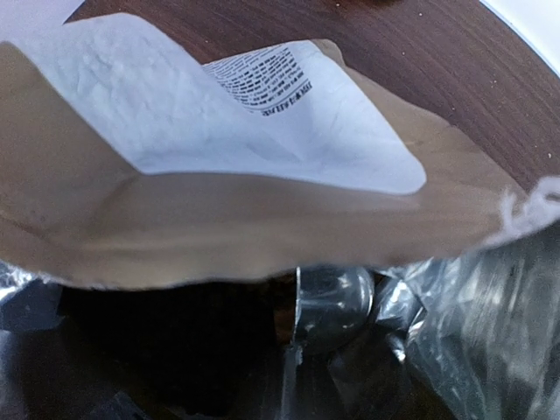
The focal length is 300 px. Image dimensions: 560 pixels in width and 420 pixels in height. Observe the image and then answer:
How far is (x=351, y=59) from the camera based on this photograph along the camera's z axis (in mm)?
330

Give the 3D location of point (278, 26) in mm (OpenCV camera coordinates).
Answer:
(-8, -236, 338)

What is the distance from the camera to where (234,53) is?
0.34 meters

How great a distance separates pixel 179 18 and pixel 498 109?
462 mm

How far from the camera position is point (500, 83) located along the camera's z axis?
1.055 feet

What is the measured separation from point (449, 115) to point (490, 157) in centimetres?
7.7

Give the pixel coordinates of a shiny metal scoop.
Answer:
[337, 302]

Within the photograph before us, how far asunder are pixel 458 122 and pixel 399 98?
8.3cm

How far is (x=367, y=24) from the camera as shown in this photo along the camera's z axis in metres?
0.34

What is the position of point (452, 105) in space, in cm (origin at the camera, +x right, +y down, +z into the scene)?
(21.4, -13.0, 32.1)

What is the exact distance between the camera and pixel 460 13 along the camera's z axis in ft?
1.09

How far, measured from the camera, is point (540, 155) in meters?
0.31

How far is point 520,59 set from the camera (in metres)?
0.32

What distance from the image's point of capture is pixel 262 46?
1.098 ft

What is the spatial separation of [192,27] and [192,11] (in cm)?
3.3
